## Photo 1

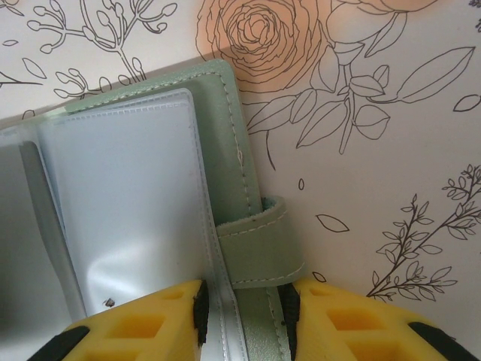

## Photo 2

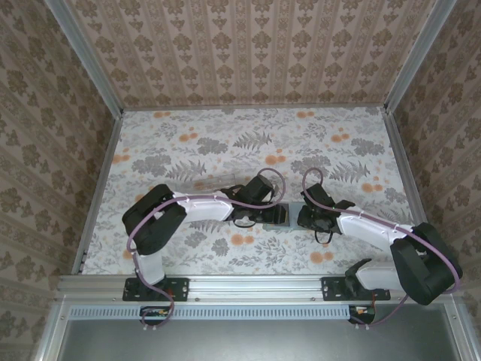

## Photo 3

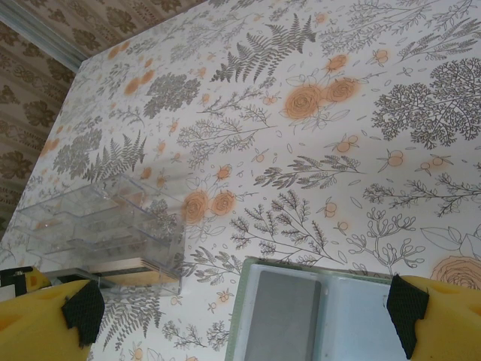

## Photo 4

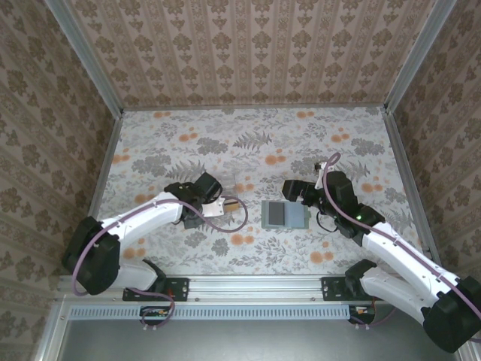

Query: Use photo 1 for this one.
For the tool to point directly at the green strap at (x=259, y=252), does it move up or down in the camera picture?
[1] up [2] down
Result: 1
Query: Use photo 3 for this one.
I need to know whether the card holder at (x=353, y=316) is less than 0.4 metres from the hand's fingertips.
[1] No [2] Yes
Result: 2
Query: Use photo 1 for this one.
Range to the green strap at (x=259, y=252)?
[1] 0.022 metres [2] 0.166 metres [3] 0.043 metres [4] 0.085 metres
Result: 4
